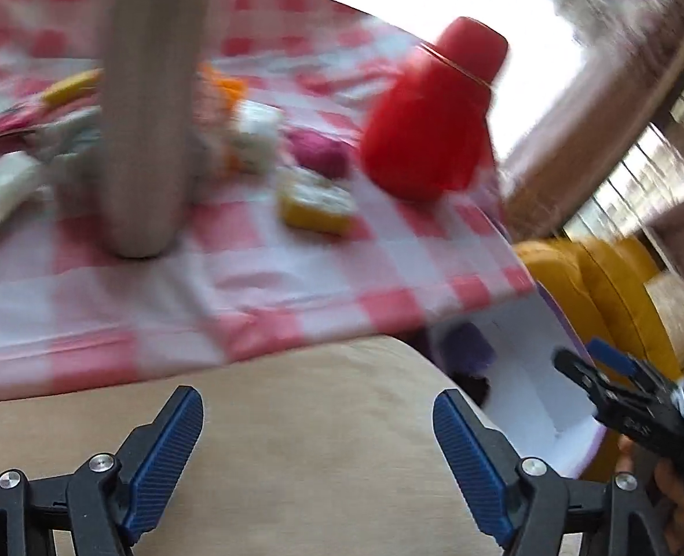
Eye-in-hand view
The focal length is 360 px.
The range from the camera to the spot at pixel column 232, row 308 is 0.225 m.
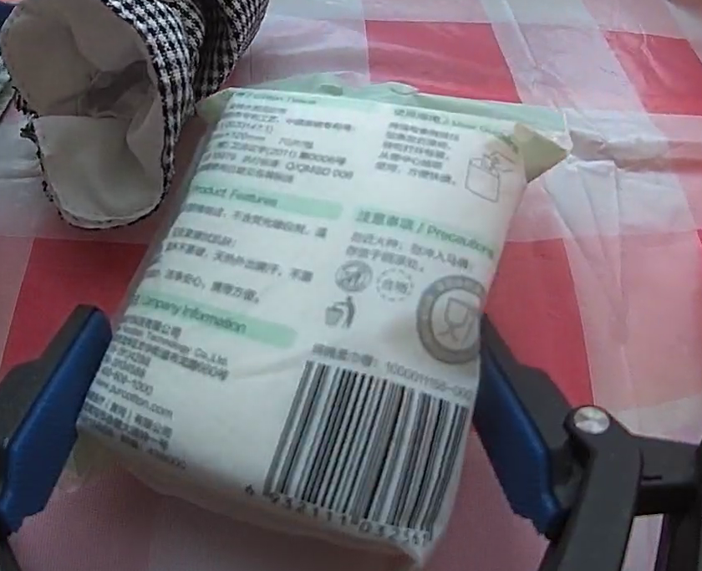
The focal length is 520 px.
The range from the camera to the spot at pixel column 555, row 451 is 0.076 m.
